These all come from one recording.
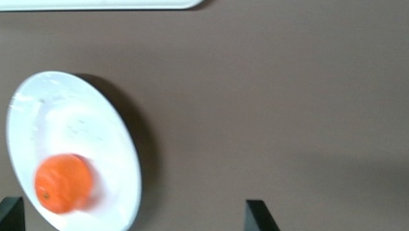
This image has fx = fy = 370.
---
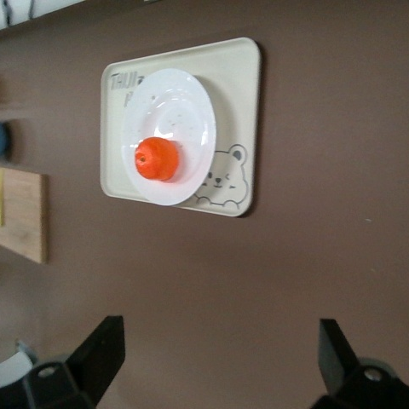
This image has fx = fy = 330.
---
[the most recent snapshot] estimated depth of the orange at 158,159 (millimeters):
541
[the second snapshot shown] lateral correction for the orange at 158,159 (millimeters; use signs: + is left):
130
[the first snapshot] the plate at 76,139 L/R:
left
